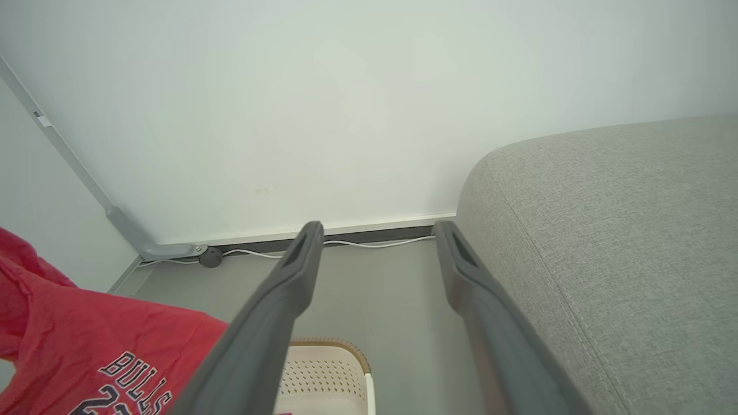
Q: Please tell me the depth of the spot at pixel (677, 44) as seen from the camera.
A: Depth: 17.2 in.
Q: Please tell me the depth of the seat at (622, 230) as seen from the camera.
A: Depth: 9.0 in.
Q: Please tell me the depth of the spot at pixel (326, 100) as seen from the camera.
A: Depth: 21.0 in.
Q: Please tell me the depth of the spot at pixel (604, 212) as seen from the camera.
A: Depth: 9.9 in.
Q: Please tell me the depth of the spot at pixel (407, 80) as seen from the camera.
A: Depth: 19.9 in.
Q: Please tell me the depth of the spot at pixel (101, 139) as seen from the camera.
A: Depth: 23.2 in.
